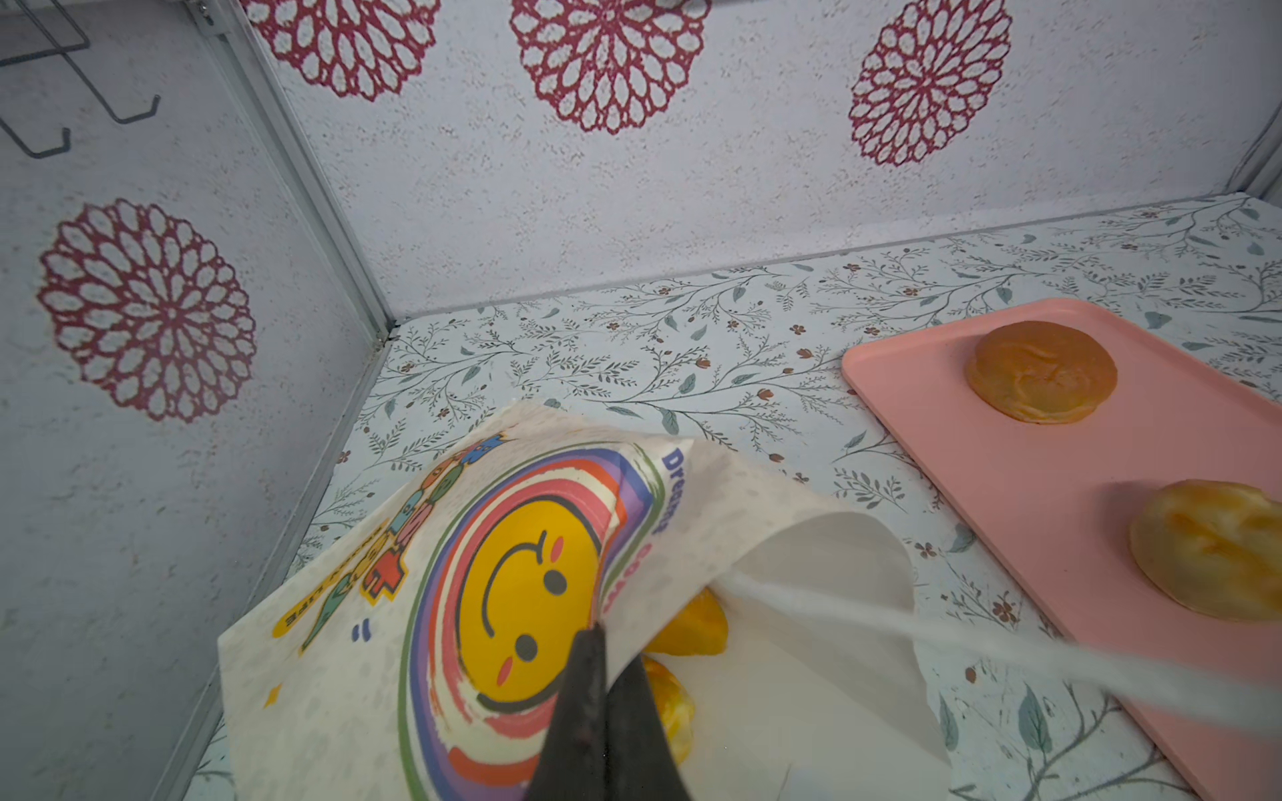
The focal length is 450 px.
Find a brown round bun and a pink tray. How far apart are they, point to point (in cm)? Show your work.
Brown round bun: pixel (1043, 374), depth: about 35.7 cm
Pink tray: pixel (1048, 488), depth: about 33.4 cm
Gap in the image plane: about 8.3 cm
Depth gap = 35.7 - 33.4 = 2.3 cm
Total distance = sqrt(gap in the image plane^2 + depth gap^2) = sqrt(8.3^2 + 2.3^2) = 8.6 cm
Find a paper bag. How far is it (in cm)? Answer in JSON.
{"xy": [598, 538], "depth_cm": 11.5}
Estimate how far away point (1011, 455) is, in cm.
35.6
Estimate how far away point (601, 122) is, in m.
0.53
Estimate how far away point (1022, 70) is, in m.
0.52
